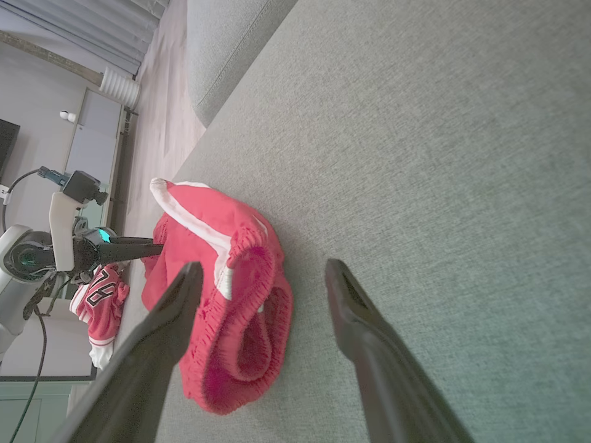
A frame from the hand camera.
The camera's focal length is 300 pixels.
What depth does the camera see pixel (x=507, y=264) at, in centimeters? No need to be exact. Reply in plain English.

Pixel (x=507, y=264) appears at a camera distance of 13 centimeters.

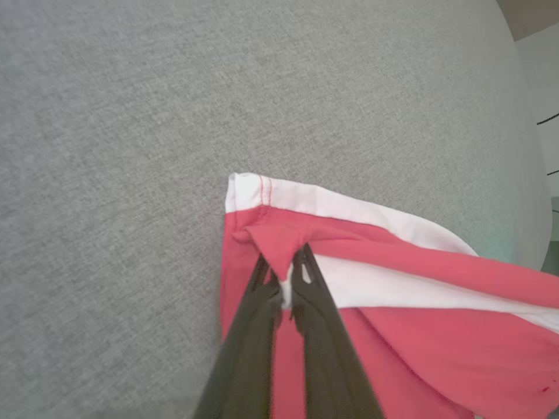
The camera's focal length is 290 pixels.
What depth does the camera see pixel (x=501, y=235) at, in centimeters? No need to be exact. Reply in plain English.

Pixel (x=501, y=235) appears at a camera distance of 31 centimeters.

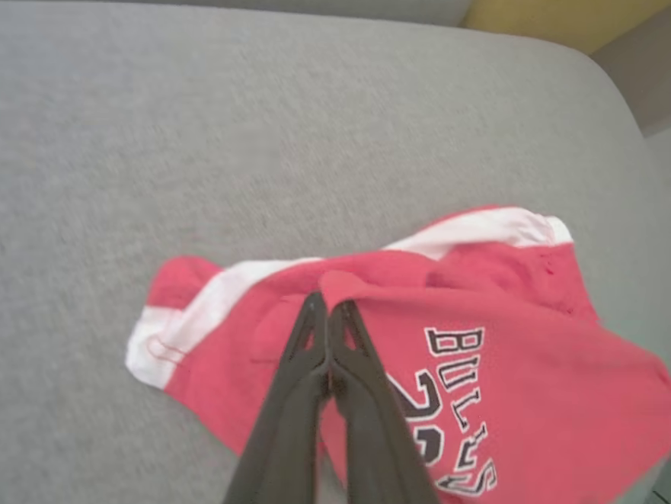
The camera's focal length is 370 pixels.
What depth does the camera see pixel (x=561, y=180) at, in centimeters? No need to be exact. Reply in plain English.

Pixel (x=561, y=180) appears at a camera distance of 35 centimeters.

